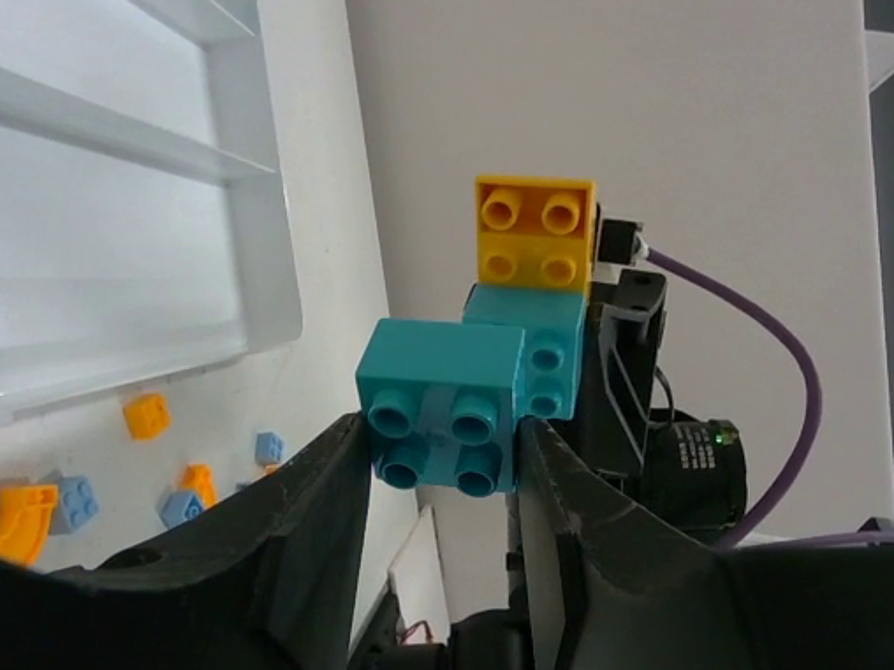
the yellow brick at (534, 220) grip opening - 3.1 cm.
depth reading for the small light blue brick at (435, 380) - 13.4 cm.
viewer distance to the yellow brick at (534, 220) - 18.6 cm.
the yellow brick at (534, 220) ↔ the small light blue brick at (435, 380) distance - 7.1 cm.
